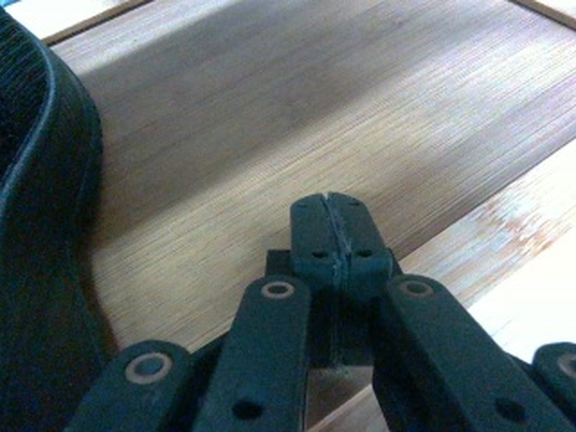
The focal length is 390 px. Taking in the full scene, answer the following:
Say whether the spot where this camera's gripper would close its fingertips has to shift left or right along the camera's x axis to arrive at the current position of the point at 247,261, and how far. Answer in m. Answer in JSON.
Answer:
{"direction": "left", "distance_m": 0.022}

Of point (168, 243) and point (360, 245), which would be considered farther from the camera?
point (168, 243)

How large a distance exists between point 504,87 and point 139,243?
0.14 metres

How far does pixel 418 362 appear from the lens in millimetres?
58

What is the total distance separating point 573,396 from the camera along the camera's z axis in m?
0.05

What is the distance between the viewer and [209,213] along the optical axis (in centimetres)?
12.9

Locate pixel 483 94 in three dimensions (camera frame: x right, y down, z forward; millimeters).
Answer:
(70, -44, 139)

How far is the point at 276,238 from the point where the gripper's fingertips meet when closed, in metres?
0.01

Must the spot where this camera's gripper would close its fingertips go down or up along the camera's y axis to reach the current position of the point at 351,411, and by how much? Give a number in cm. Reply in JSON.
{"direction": "down", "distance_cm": 3.3}

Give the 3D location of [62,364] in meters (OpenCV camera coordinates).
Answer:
(-0.048, 0.032, 0.083)

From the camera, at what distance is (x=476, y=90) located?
14.1 cm

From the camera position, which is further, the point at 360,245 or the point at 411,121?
the point at 411,121

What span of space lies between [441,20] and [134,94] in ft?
0.44

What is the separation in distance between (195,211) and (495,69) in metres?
0.12

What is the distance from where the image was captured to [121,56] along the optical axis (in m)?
0.18

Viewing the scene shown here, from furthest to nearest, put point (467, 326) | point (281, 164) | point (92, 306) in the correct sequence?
point (281, 164), point (92, 306), point (467, 326)

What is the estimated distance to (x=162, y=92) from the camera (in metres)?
0.17

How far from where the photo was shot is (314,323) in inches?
3.11

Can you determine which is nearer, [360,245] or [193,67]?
[360,245]

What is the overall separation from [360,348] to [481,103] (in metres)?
0.10

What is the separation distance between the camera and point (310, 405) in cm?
8.2

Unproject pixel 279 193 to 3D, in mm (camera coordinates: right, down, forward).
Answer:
(-3, -7, 129)

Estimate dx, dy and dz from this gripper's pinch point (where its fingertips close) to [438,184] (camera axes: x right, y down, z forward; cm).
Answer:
(3.7, -1.7, 0.8)

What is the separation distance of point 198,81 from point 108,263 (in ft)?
0.28

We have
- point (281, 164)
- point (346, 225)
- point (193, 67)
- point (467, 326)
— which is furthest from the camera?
point (193, 67)

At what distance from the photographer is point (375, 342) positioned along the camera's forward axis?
0.08 meters

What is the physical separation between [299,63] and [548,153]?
9.7cm
